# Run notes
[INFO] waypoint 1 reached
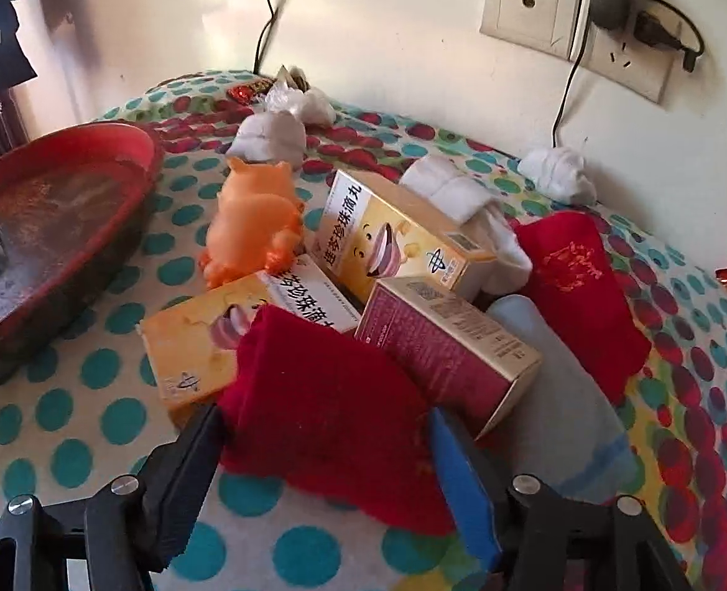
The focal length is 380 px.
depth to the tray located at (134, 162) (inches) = 11.8
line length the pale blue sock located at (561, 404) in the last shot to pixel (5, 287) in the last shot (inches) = 13.5
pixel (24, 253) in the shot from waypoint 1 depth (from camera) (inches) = 8.3
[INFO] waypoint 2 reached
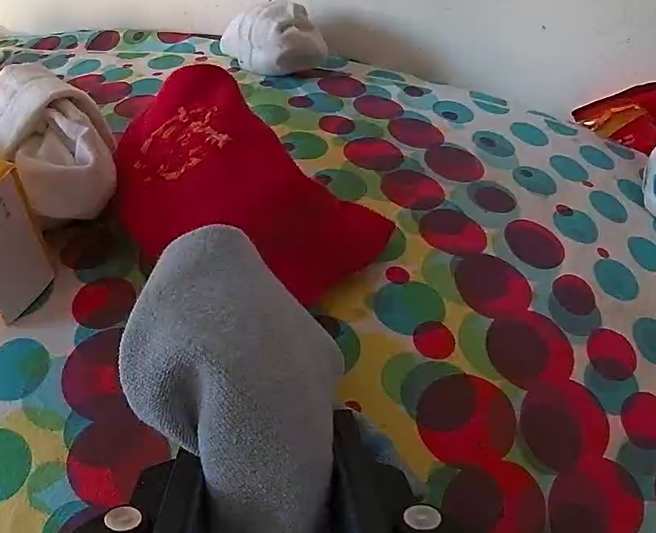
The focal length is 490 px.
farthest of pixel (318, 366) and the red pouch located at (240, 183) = red pouch located at (240, 183)
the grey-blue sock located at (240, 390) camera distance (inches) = 3.5
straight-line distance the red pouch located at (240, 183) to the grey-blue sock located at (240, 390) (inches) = 3.0
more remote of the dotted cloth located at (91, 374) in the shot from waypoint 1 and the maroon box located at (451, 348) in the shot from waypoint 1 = dotted cloth
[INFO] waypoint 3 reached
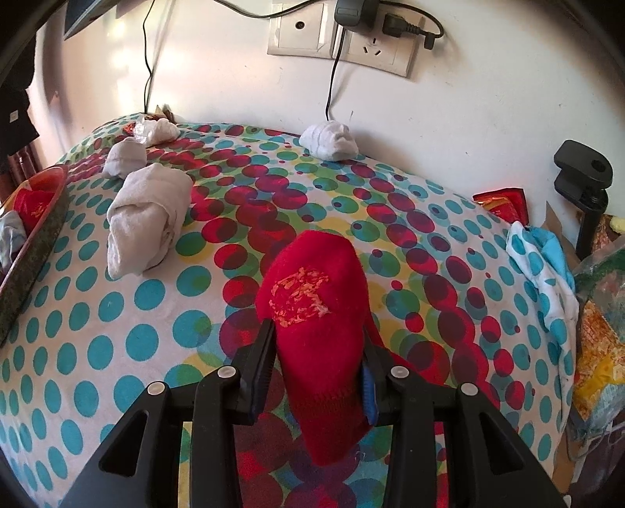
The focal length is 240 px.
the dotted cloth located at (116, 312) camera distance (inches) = 4.7
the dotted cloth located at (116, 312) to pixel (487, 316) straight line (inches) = 10.7
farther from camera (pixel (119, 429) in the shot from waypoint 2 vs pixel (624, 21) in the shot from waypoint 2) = pixel (624, 21) in the shot from waypoint 2
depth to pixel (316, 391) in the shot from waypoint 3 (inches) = 3.2
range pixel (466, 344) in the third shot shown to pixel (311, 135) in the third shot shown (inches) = 9.9
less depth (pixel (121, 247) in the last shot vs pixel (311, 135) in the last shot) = pixel (121, 247) in the last shot
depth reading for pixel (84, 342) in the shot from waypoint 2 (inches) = 5.7
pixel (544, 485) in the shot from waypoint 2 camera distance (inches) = 4.9
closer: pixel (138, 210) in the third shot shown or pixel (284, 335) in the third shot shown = pixel (284, 335) in the third shot shown
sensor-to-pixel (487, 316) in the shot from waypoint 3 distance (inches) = 5.9
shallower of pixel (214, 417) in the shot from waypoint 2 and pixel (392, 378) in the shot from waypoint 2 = pixel (214, 417) in the shot from waypoint 2
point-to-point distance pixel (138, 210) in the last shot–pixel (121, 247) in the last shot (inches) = 1.1
